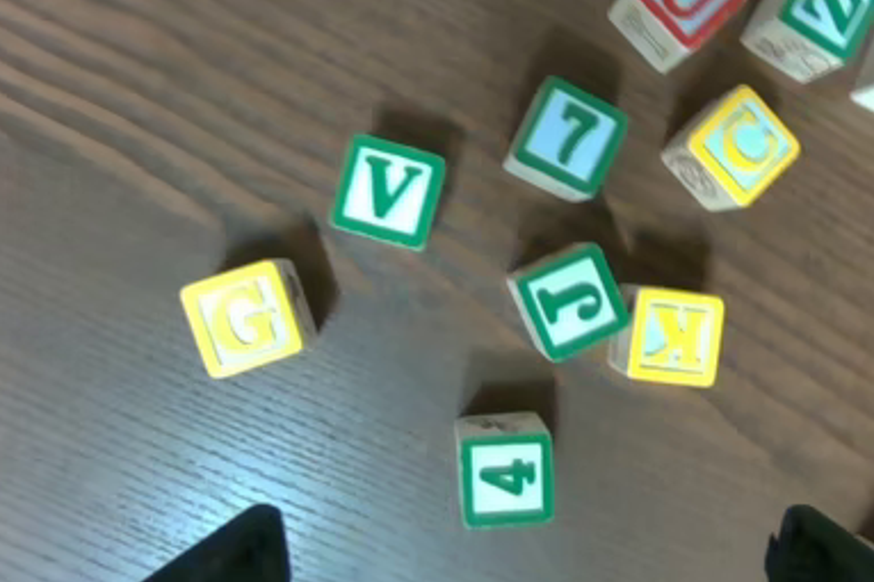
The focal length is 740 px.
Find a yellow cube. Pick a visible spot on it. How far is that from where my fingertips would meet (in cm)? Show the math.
Where the fingertips would meet: at (515, 549), depth ≈ 9.5 cm
Yellow cube: at (247, 309), depth ≈ 22.9 cm
Ahead = object depth − fingertip depth = 22.9 − 9.5 = 13.4 cm
Right of the fingertips ≈ -8.4 cm
Down from the fingertips ≈ -2.7 cm
Straight-line distance = √(ahead² + right² + down²) = √(13.4² + (-8.4)² + (-2.7)²) = 16.0 cm
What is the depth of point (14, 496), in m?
0.251
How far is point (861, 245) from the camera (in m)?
0.285
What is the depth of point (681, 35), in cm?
24.2
